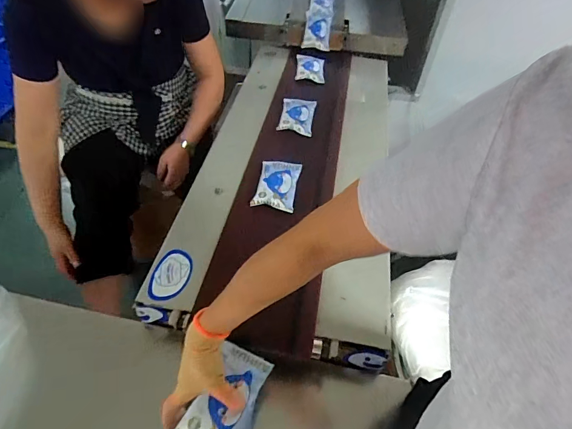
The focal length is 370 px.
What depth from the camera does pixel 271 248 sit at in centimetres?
43.2

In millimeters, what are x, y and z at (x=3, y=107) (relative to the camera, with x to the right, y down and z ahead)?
(-1522, -577, 2011)

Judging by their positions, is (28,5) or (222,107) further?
(222,107)

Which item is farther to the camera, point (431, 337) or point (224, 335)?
point (431, 337)

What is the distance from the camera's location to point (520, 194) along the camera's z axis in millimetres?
199

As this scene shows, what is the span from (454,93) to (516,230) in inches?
43.22

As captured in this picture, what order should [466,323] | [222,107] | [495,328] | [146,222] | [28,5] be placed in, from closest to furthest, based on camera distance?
[495,328], [466,323], [28,5], [222,107], [146,222]

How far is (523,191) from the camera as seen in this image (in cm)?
19.7

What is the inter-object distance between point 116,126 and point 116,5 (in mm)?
329

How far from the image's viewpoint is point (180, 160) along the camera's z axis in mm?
1053

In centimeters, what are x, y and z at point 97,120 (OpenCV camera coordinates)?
(-53.6, -26.8, 106.1)

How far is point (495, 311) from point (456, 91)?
1113 millimetres

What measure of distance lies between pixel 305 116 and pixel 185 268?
0.506 metres

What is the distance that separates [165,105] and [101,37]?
246 millimetres

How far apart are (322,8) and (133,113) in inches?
26.23

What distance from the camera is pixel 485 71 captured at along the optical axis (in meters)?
1.125

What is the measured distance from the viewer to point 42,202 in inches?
35.96

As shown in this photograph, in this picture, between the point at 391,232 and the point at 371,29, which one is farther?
the point at 371,29

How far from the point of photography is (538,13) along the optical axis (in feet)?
3.455

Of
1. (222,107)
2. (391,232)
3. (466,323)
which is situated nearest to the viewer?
(466,323)

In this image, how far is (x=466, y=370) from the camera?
214mm

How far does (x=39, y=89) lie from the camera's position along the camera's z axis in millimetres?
831

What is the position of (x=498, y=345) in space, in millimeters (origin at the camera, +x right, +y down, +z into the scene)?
(113, 70, 198)
